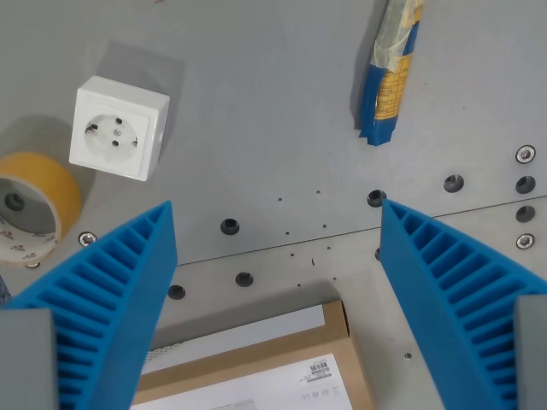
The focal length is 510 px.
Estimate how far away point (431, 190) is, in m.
0.481
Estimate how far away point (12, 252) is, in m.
0.465
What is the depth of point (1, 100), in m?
0.436
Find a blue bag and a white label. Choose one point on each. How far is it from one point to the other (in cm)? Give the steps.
Blue bag: at (390, 72), depth ≈ 39.6 cm
White label: at (286, 387), depth ≈ 49.9 cm
Gap across the image ≈ 28.6 cm
Depth gap = 49.9 − 39.6 = 10.3 cm
Straight-line distance = √(gap across the image² + depth gap²) = √(28.6² + 10.3²) = 30.4 cm
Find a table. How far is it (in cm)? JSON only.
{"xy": [257, 102], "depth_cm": 44.1}
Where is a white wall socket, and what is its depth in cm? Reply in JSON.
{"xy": [118, 125], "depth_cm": 41.3}
